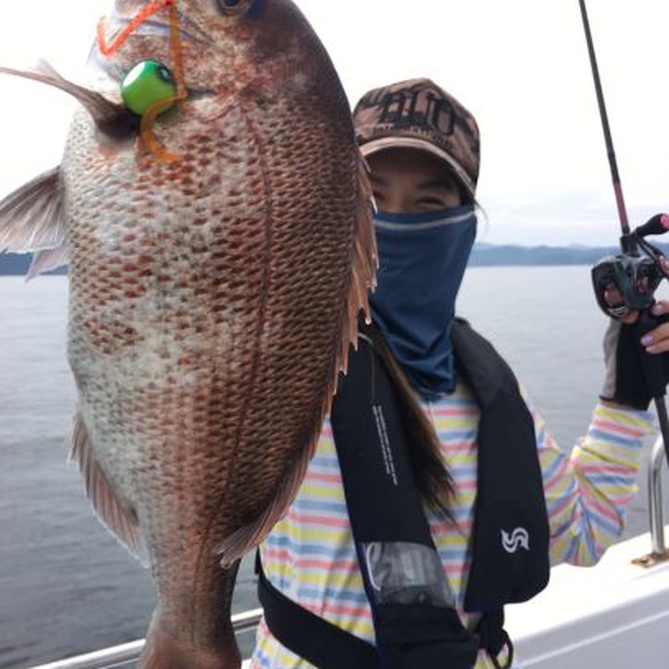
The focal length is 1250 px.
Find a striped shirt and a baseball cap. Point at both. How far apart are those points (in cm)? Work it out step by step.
Striped shirt: pixel (328, 582), depth ≈ 166.8 cm
Baseball cap: pixel (420, 125), depth ≈ 170.8 cm
Gap in the image plane ≈ 62.9 cm
Depth gap = 170.8 − 166.8 = 4.0 cm
Straight-line distance = √(gap in the image plane² + depth gap²) = √(62.9² + 4.0²) = 63.0 cm
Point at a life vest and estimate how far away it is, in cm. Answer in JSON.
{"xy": [409, 548], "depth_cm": 162.6}
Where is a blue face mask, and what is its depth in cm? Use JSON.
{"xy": [422, 289], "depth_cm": 179.6}
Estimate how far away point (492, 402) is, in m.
1.81
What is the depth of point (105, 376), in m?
1.36
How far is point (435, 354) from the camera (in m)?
1.85
